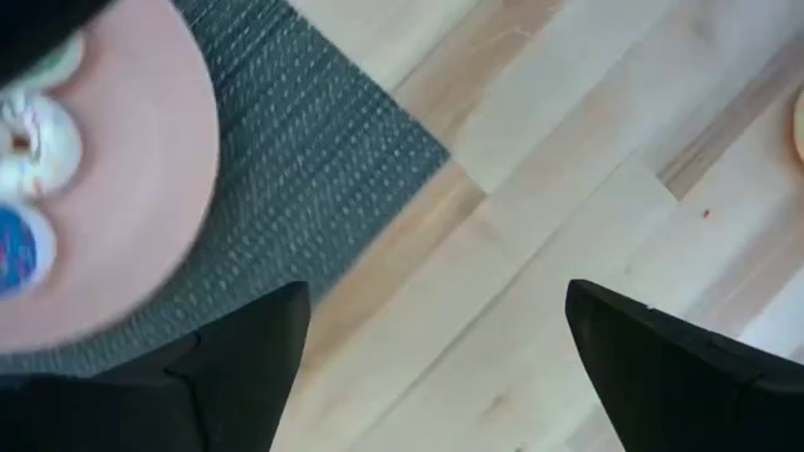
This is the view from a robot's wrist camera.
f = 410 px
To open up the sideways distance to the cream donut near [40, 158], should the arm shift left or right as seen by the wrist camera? right
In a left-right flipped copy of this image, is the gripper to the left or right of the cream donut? left
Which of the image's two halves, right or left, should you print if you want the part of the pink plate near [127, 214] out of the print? right
